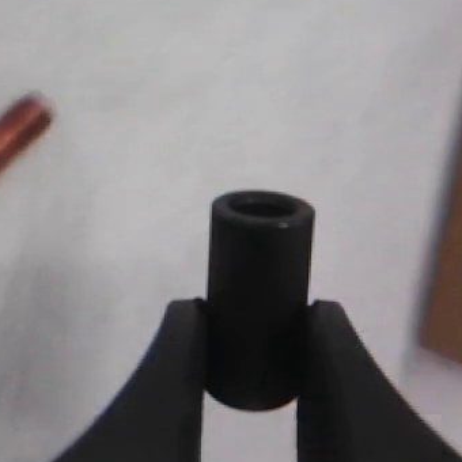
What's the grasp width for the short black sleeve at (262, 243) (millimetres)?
16 millimetres.

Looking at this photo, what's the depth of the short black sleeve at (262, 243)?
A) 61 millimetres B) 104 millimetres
B

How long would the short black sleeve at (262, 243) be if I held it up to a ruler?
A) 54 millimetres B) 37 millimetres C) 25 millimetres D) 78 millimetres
B

